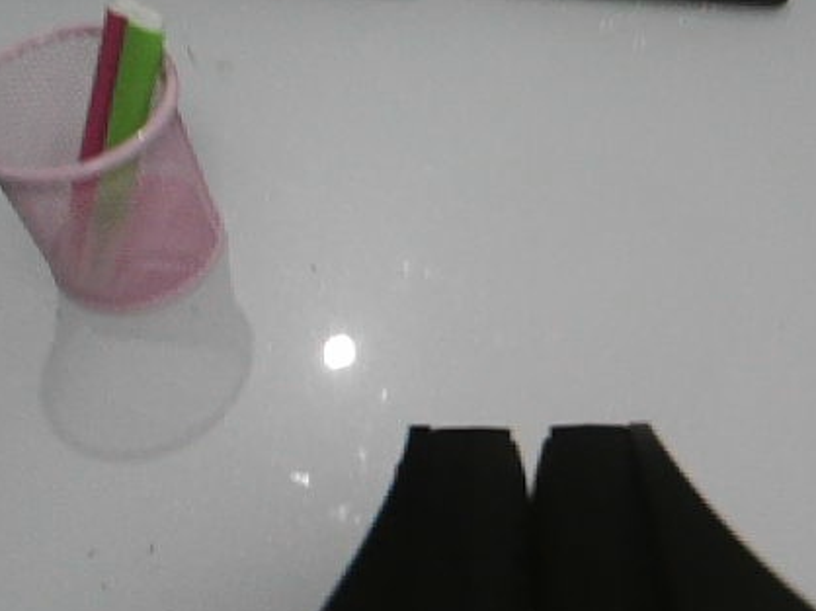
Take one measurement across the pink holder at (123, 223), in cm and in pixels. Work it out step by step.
Physical size ≈ 12.8 cm
Opposite edges: (42, 35), (133, 308)
Apparent size = √((133 − 42)² + (308 − 35)²) = 288 px
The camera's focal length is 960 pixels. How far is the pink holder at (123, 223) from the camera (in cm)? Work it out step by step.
Distance from the camera = focal length × physical size ÷ apparent size = 960 × 12.8 ÷ 288 = 42.7 cm
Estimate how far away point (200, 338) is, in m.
0.449
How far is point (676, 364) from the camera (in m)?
0.442
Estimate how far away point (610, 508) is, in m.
0.101
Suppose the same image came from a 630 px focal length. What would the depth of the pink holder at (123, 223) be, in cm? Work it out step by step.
Distance from the camera = focal length × physical size ÷ apparent size = 630 × 12.8 ÷ 288 = 28.0 cm
